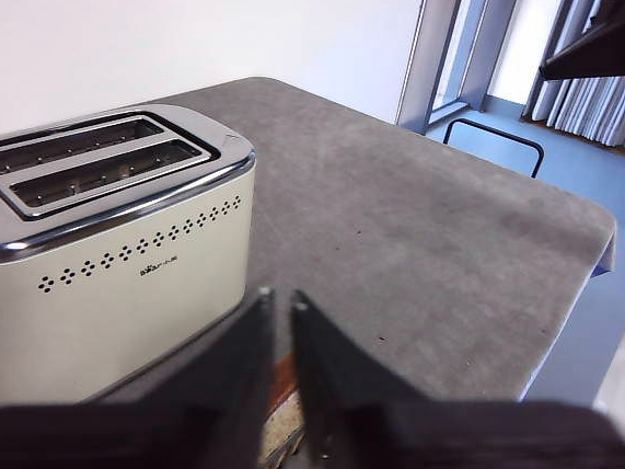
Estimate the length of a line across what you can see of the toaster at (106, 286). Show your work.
True size ≈ 21.9 cm
Edge pixels: (68, 121), (127, 376)
Apparent size = √((127 − 68)² + (376 − 121)²) = 262 px
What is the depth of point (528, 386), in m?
0.473
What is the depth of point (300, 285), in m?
0.557
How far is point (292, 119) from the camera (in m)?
0.973
